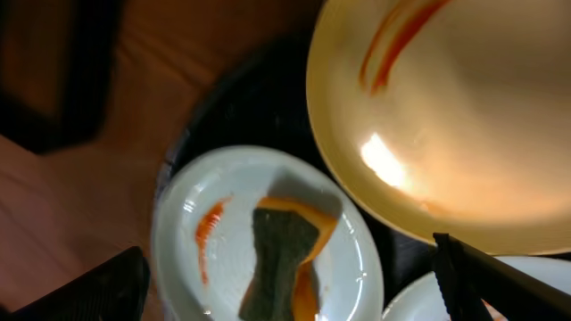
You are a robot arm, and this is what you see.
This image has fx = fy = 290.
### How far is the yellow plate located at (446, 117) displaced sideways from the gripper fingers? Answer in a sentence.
The sideways correction needed to align the end effector with the yellow plate located at (446, 117) is 9.1 cm to the right.

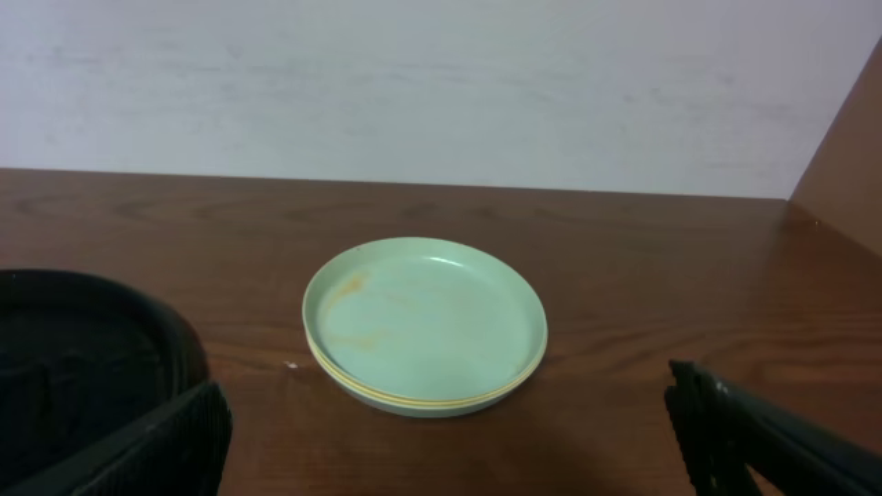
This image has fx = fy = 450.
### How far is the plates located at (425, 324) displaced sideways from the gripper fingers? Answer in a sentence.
The sideways correction needed to align the end effector with the plates located at (425, 324) is 1.1 cm to the left.

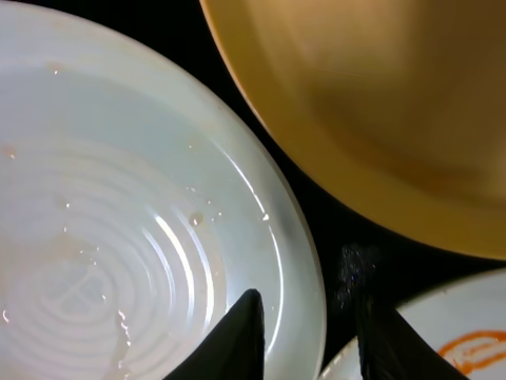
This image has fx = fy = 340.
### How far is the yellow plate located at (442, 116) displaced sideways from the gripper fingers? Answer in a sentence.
The sideways correction needed to align the end effector with the yellow plate located at (442, 116) is 4.4 cm to the right.

